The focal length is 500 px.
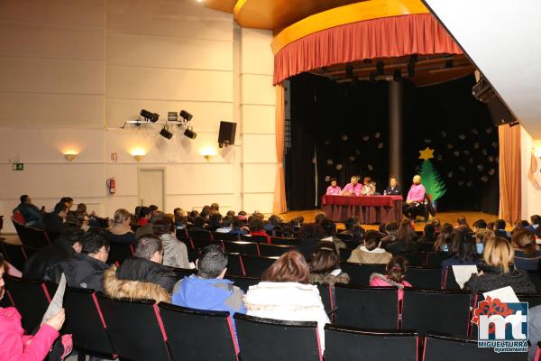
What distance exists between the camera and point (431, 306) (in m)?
3.23

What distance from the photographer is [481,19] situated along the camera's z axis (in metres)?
2.75

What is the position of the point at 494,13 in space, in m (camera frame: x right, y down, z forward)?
(1.18, -0.88, 2.64)

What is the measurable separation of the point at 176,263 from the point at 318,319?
2.63 m

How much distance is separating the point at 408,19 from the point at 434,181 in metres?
6.78

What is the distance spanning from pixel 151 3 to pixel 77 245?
34.5ft

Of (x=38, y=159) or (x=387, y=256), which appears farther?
(x=38, y=159)

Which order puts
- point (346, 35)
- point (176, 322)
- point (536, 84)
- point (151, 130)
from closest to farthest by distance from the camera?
point (176, 322)
point (536, 84)
point (346, 35)
point (151, 130)

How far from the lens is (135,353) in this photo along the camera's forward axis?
117 inches

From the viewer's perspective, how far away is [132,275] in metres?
3.16

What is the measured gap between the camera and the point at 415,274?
4.26 metres

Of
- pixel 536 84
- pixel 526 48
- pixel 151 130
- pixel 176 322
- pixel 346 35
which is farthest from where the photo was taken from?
pixel 151 130

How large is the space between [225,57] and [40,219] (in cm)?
687

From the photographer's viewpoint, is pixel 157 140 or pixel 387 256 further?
pixel 157 140

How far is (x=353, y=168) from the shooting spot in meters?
16.0

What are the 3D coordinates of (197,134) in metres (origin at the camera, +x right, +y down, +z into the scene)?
(-1.95, -1.25, 13.49)

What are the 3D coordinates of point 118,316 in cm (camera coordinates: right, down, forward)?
(-89, 79, 292)

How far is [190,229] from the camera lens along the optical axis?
7.32m

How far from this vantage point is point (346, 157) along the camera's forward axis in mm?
15984

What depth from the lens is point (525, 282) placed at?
11.3ft

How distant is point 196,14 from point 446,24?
11556mm

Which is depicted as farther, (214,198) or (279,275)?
(214,198)

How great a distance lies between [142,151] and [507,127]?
8.89 m
